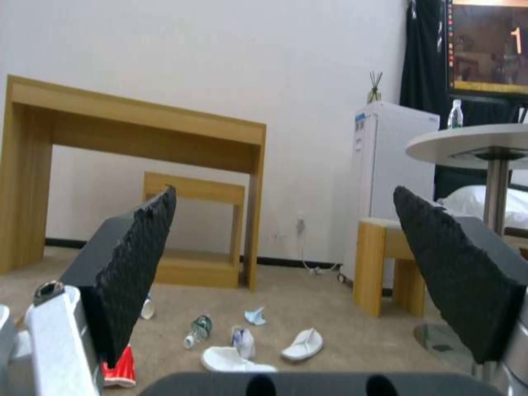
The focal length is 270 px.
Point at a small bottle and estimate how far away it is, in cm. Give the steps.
Location: (202, 326)
Edges: (184, 343), (211, 320)
Apparent span = √((211 − 184)² + (343 − 320)²) = 35 px
Physical span ≈ 14.1 cm
Distance = focal length × physical span ÷ apparent span = 270 × 14.1 ÷ 35 = 108.8 cm
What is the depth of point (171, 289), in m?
1.530
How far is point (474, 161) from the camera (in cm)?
136.8
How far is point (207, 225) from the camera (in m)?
2.262
